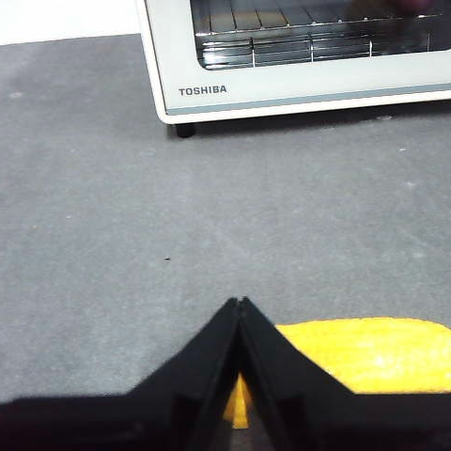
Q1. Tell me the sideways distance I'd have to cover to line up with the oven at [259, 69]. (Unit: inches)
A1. 0.7 inches right

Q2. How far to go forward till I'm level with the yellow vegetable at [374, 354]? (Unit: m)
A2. 0.044 metres

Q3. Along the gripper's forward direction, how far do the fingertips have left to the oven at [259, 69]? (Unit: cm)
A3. 29.0 centimetres

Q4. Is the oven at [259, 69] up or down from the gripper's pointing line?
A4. up

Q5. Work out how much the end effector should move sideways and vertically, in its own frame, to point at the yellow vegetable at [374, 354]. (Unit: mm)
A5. 56 millimetres right, then 42 millimetres down

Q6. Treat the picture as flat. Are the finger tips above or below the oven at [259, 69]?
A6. below

